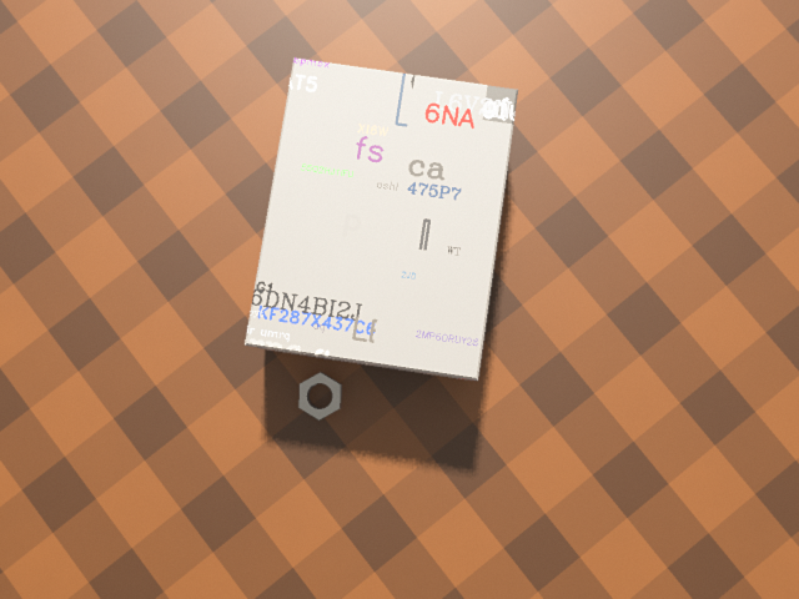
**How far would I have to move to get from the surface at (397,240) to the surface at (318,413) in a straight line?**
7.7cm

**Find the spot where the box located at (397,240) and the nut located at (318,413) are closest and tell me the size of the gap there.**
0.6cm

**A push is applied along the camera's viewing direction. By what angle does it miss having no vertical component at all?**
84°

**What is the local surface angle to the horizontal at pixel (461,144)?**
0°

